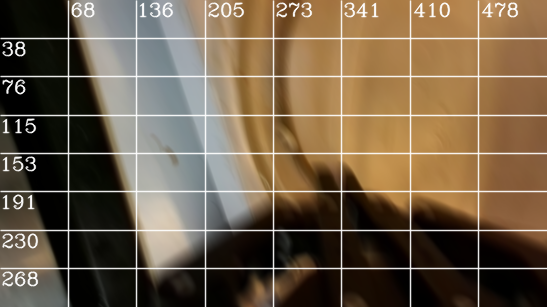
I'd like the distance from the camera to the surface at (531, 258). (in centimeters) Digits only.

9.4

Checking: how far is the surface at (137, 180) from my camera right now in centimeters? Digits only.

23.0

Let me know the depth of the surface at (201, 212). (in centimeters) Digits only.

26.5

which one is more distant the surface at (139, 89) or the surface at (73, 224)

surface at (73, 224)

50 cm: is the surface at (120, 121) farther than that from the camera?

no

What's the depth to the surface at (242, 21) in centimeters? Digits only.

19.3

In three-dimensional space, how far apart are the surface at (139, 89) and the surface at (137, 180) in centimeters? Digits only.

6.7

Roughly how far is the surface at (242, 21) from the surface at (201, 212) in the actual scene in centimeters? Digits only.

15.6

